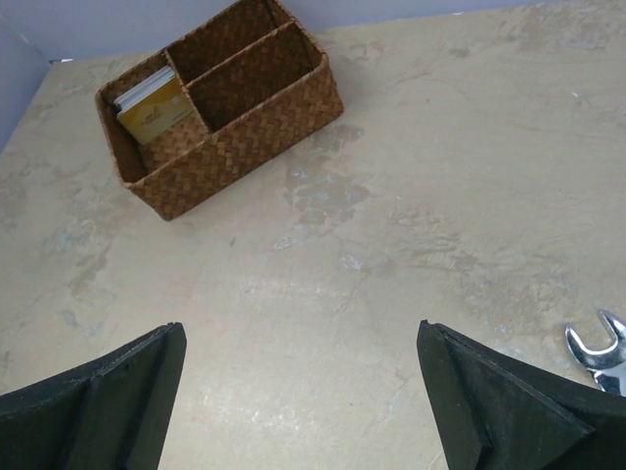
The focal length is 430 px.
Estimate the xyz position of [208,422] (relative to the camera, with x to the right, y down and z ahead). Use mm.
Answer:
(-97, 175, 391)

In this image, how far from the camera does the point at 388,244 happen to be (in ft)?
1.383

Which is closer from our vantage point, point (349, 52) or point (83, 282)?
point (83, 282)

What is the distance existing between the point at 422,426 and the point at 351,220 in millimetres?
204

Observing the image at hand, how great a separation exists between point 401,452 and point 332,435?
59 mm

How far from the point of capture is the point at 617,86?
0.427m

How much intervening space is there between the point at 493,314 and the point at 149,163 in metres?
0.458

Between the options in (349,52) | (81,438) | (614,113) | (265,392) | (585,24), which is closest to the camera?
(81,438)

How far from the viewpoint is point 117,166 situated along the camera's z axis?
468 millimetres

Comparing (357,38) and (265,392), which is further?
(357,38)

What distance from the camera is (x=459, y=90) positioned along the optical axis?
480mm

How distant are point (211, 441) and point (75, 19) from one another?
0.676 metres

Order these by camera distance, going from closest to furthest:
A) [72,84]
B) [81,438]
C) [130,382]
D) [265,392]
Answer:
[81,438] < [130,382] < [265,392] < [72,84]

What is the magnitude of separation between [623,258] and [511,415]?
354 mm

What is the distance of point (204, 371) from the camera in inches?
16.32

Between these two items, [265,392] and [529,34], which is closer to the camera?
[265,392]

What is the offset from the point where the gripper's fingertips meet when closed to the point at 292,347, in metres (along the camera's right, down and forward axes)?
(-0.015, 0.068, 0.256)

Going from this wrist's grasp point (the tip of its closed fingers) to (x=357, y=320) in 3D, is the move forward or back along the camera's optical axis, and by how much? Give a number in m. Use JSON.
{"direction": "forward", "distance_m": 0.250}

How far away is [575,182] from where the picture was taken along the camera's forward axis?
1.299 ft

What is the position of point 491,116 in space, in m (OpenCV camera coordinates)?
(0.189, -0.126, 0.453)

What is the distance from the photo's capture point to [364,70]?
53.4cm

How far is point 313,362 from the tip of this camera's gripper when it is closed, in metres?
0.257

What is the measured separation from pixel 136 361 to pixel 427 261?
1.096 ft

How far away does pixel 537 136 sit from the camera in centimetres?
42.8

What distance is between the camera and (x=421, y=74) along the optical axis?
505 millimetres

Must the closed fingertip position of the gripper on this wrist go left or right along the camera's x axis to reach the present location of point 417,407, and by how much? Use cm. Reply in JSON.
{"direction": "right", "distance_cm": 9.1}

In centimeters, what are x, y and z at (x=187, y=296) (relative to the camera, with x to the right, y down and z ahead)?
(-13.7, 6.7, 46.0)
